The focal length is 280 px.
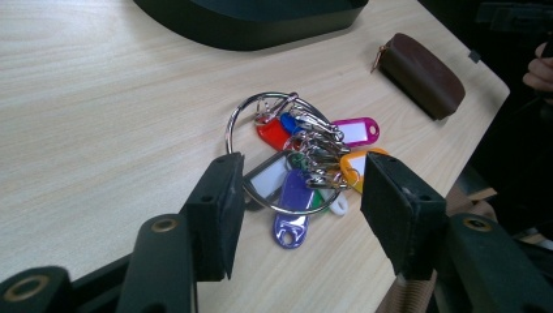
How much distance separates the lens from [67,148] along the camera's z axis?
0.138 metres

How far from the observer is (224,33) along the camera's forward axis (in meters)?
0.213

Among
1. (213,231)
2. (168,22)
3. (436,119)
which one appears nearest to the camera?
(213,231)

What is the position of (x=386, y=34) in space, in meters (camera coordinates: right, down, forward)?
(0.153, -0.171, 0.393)

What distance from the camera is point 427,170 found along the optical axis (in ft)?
0.862

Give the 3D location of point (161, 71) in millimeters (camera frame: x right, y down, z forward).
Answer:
(-77, -57, 187)

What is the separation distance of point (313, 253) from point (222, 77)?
0.452ft

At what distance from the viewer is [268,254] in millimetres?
155

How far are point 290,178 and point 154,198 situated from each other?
0.077 meters

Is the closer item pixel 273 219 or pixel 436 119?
pixel 273 219

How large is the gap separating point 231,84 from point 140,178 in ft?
0.323

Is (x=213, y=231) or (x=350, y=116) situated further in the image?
(x=350, y=116)

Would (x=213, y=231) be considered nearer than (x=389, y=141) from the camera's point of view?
Yes

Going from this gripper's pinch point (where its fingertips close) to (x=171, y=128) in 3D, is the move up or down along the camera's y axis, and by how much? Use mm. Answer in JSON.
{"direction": "up", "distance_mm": 24}

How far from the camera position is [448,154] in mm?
295

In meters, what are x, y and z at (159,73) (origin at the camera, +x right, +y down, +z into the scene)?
(-0.077, -0.055, 0.186)

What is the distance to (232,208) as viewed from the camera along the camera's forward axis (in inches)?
3.35

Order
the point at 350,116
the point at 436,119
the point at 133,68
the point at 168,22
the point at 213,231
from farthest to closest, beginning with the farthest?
1. the point at 436,119
2. the point at 350,116
3. the point at 168,22
4. the point at 133,68
5. the point at 213,231

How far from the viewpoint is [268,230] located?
0.532ft

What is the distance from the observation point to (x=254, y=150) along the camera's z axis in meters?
0.188

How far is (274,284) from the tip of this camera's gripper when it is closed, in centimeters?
7.0

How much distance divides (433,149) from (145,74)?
0.885 ft

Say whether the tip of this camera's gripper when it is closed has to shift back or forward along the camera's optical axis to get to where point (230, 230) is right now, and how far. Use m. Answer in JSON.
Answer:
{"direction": "back", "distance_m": 0.032}

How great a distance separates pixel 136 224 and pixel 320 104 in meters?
0.169

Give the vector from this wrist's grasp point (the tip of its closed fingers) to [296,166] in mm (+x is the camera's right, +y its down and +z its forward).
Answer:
(3, -1, 65)

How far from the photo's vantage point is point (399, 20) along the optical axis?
0.449 metres

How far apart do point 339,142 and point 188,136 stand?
0.340 feet
